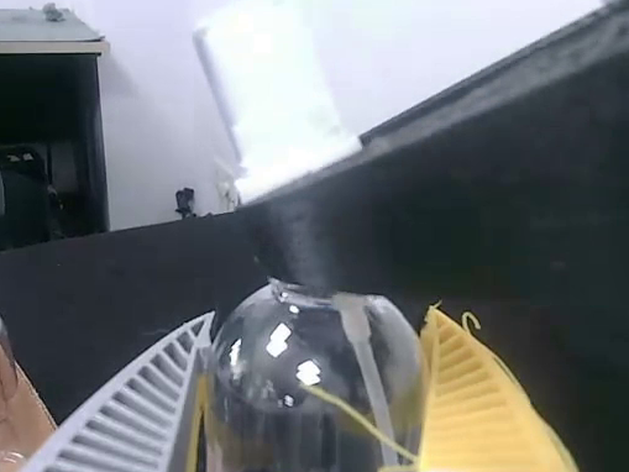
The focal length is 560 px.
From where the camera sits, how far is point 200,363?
0.397 ft

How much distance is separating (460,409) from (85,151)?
5.566ft

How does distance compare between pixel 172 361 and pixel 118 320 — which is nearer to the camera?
pixel 172 361

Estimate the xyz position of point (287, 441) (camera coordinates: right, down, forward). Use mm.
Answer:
(-5, 39, 106)

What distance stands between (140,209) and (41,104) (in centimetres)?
46.6

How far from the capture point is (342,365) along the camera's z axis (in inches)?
4.19

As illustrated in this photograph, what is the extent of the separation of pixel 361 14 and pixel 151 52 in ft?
2.70

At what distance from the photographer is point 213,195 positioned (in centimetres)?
186.1

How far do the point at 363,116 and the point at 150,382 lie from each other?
1.03 meters

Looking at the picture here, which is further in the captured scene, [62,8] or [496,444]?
[62,8]

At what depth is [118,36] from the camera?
1615 mm

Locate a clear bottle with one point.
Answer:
(288, 405)

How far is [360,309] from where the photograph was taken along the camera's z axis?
11.1 cm

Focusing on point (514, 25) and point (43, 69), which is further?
point (43, 69)

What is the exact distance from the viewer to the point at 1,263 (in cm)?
47.6

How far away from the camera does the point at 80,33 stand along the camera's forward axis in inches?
59.15

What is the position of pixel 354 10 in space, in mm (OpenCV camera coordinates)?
(74, -423, 1066)

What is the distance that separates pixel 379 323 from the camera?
0.11 m
